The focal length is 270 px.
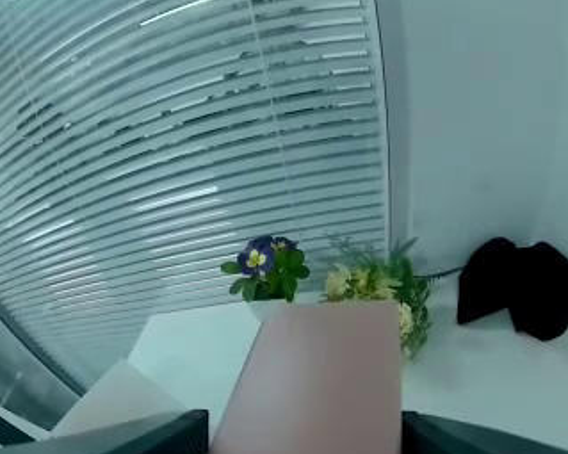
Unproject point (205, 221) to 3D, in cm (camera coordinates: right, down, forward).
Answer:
(-13.5, -1.1, 46.3)

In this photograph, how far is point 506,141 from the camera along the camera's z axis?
0.339 m

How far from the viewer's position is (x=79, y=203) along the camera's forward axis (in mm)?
449

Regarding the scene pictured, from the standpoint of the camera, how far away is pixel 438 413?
23.2 cm

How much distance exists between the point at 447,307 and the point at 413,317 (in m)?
0.128

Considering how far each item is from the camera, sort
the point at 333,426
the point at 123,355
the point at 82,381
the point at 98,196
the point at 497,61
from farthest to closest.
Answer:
the point at 82,381 > the point at 123,355 > the point at 98,196 > the point at 497,61 > the point at 333,426

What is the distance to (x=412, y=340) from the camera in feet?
0.946

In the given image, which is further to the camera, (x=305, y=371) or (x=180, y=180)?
(x=180, y=180)

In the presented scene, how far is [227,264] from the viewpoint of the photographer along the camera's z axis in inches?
15.50

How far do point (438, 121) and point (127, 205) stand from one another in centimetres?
51.2

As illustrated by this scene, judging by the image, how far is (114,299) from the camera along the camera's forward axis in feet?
1.785

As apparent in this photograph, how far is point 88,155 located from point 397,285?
52.5cm

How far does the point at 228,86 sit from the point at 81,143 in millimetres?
266

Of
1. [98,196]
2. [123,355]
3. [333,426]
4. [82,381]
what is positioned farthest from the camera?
[82,381]

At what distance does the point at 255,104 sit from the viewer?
0.386m

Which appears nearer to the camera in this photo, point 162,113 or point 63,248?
point 162,113

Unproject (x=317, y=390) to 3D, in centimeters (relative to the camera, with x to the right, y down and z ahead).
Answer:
(1.1, 5.5, 7.9)

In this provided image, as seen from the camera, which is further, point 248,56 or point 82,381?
point 82,381

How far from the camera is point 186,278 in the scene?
0.511 m

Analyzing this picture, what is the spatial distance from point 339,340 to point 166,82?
42.2 cm

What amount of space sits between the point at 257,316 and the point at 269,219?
0.531ft

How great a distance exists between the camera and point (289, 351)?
9.3 centimetres

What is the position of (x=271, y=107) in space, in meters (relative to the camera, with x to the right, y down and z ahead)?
(-0.019, -0.174, 0.388)
